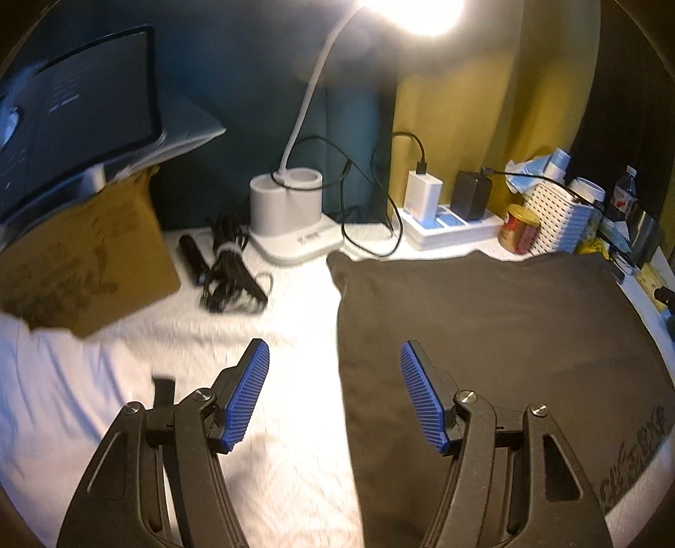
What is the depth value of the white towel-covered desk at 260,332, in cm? 20.1cm
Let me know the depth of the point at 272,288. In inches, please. 9.7in
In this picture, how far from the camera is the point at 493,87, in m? 0.210m
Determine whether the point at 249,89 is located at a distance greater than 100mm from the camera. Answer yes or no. Yes
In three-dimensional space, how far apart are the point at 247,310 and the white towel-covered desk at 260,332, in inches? 1.2in
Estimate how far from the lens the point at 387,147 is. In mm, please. 294mm
